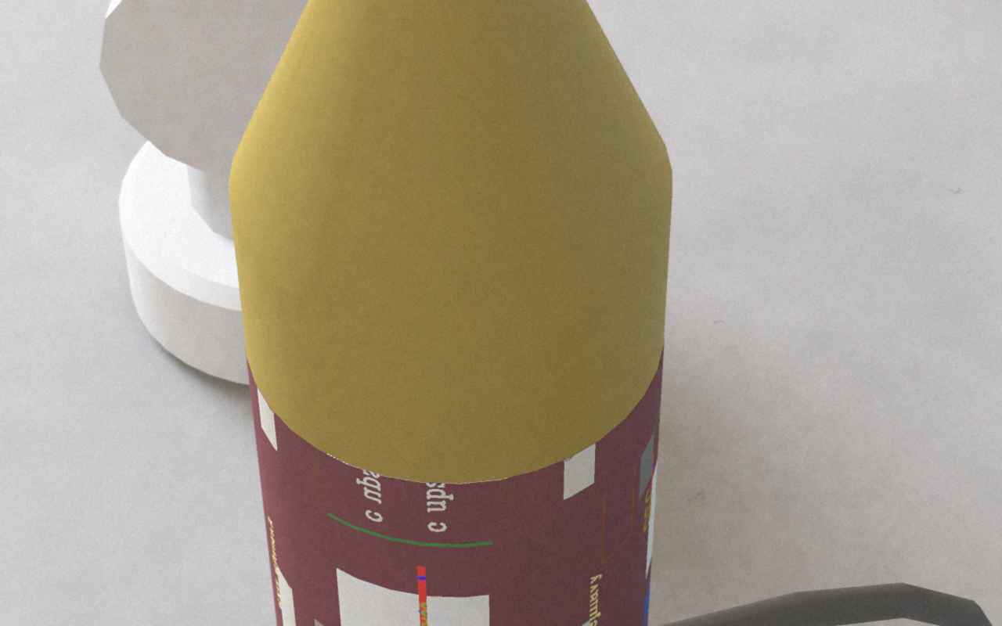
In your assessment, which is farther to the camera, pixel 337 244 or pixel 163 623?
pixel 163 623

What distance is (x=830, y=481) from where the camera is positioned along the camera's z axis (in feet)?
2.049

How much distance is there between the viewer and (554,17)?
391mm

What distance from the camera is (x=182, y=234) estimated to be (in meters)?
0.638

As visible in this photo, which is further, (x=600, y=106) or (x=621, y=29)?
(x=621, y=29)

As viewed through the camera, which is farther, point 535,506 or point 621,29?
point 621,29

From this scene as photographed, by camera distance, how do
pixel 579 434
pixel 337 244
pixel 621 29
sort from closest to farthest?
pixel 337 244 < pixel 579 434 < pixel 621 29

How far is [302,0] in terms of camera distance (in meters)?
0.561

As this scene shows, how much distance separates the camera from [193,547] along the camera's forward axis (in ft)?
2.004

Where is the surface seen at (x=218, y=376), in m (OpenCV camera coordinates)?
(-0.073, 0.016, 0.645)

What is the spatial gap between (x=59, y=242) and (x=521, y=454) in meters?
0.293

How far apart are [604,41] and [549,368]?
0.054 metres

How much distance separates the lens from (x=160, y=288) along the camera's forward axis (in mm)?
635

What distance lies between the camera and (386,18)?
1.260ft

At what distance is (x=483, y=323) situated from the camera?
1.316 ft

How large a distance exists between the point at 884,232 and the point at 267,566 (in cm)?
19.9

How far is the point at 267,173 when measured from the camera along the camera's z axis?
410 mm

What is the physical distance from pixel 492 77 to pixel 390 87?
0.016 m

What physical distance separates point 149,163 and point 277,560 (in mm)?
206

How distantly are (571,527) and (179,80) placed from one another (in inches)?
7.35

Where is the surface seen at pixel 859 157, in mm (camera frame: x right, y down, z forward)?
(102, -44, 709)

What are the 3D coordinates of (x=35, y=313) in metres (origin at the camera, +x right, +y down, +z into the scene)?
(-0.124, 0.000, 0.667)

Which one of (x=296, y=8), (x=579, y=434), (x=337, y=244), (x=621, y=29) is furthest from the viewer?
(x=621, y=29)
